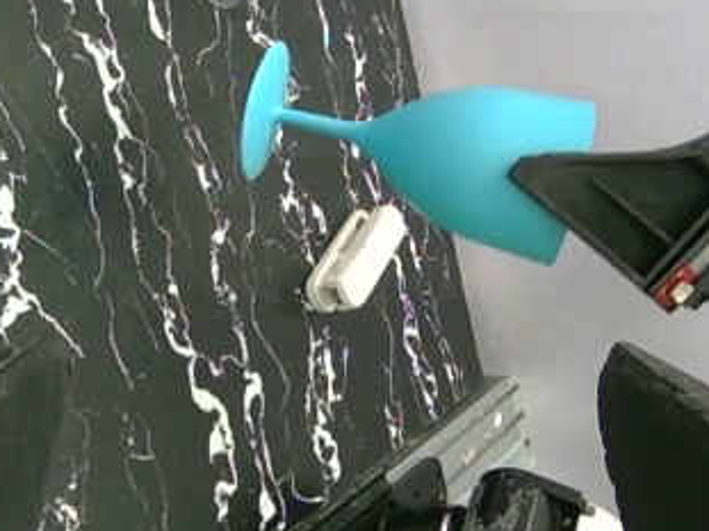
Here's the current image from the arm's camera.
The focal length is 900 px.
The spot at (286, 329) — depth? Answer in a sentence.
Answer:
The z-distance from the camera to the spot at (286, 329) is 24.2 inches.
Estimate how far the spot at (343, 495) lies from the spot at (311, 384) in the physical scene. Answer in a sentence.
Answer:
Between the spot at (311, 384) and the spot at (343, 495), the distance is 3.3 inches.
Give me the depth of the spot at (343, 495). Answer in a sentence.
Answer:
The range from the camera to the spot at (343, 495) is 25.3 inches.
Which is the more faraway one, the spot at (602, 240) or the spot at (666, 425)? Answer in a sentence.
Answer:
In this photo, of the spot at (602, 240) and the spot at (666, 425), the more distant one is the spot at (602, 240).
